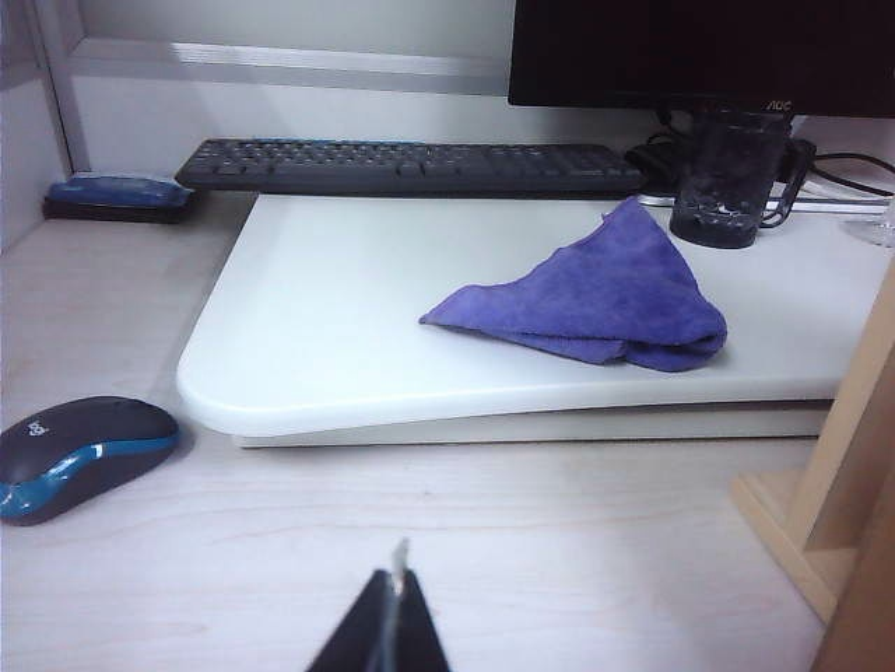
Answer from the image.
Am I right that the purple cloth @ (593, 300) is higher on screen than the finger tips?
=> Yes.
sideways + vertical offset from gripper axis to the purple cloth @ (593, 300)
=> It's 8.5 cm right and 8.1 cm down in the gripper's frame.
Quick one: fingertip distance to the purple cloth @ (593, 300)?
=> The gap is 29.4 cm.
